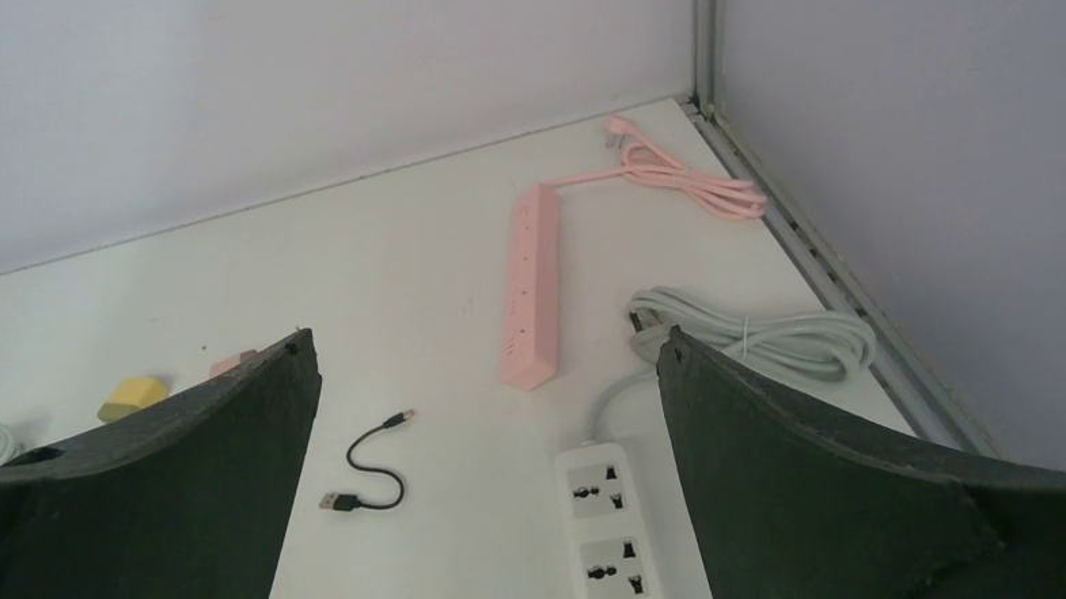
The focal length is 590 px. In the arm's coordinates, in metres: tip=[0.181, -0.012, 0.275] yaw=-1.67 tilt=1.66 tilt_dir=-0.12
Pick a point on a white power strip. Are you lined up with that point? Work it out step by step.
White power strip: pixel (607, 541)
Where the gripper would land if lowered straight down: below the picture
Offset right in the picture ≈ 0.014 m
Offset up in the picture ≈ 0.036 m
Picture right, in the arm's axes = (cos(yaw), sin(yaw)) = (cos(-1.67), sin(-1.67)) = (-0.099, -0.995)
Picture up, in the arm's axes = (-sin(yaw), cos(yaw)) = (0.995, -0.099)
Move = offset right × picture right + offset up × picture up = 0.014 × (-0.099, -0.995) + 0.036 × (0.995, -0.099) = (0.034, -0.017) m
Goal = tip + move = (0.181, -0.012) + (0.034, -0.017) = (0.215, -0.029) m
Distance to move = √(0.034² + (-0.017)²) = 0.038 m
Lined up (within 0.02 m)? 0.038 ≥ 0.02, so no
